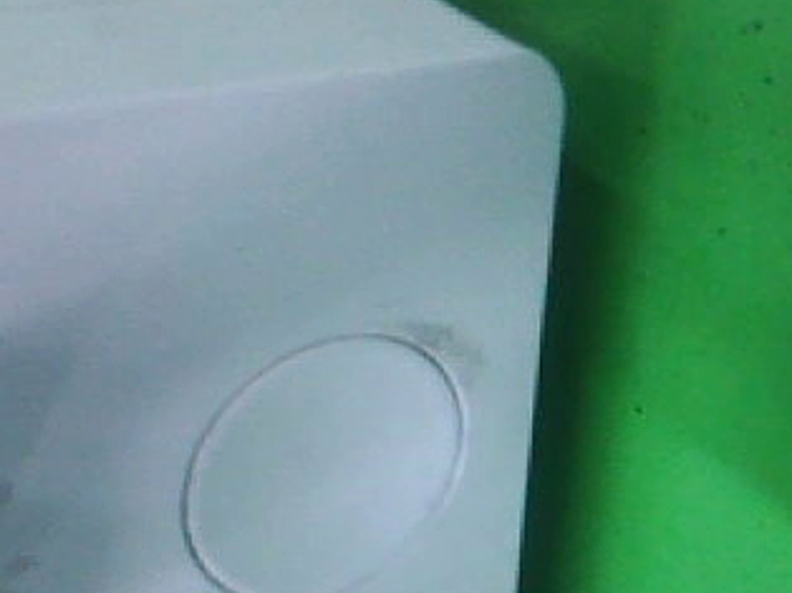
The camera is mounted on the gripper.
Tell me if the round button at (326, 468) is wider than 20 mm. yes
